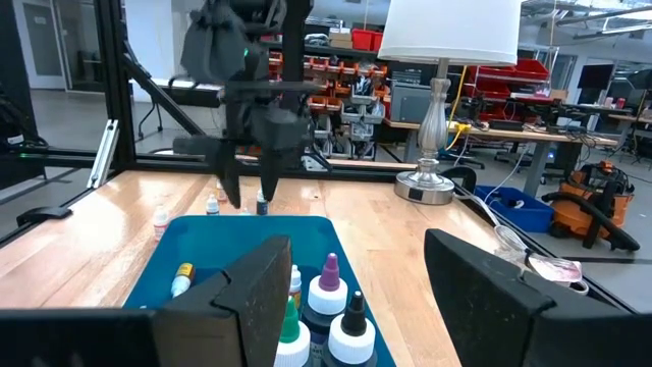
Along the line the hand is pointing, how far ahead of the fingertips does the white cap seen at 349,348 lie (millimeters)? 48
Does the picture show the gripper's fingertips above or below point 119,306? above
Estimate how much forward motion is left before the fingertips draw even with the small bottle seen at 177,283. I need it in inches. 8
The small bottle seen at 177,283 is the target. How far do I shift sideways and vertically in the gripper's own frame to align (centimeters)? left: 17, down: 17
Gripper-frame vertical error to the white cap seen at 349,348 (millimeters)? down: 99
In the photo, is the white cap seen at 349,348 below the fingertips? yes
